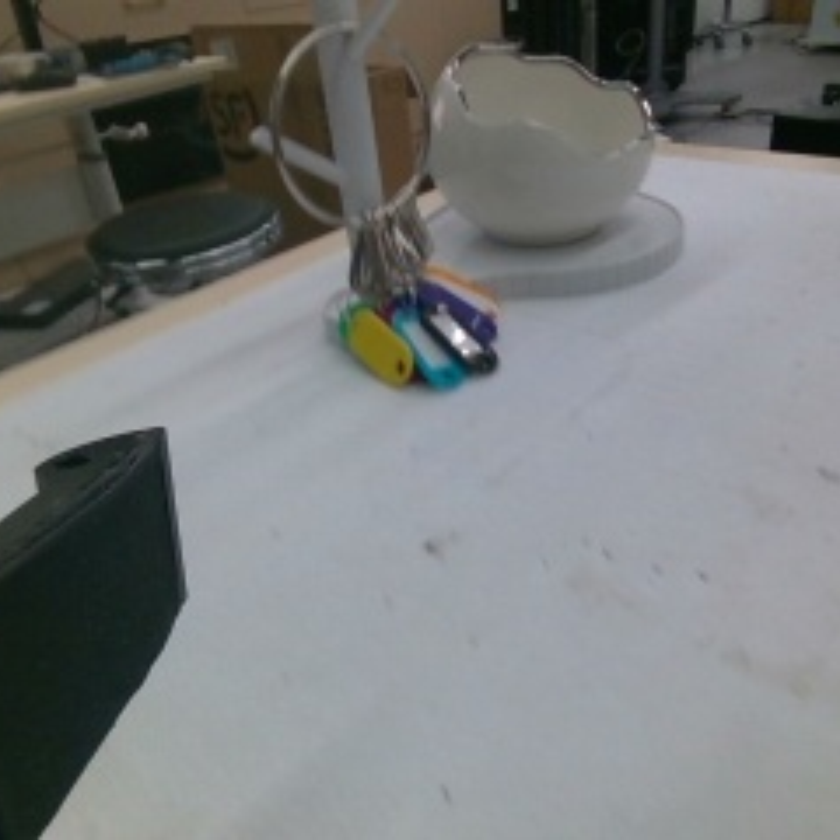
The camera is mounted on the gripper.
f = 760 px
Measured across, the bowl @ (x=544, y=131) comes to 119 millimetres.
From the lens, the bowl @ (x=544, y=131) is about 395 millimetres away.
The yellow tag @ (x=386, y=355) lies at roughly 356 millimetres from the camera.
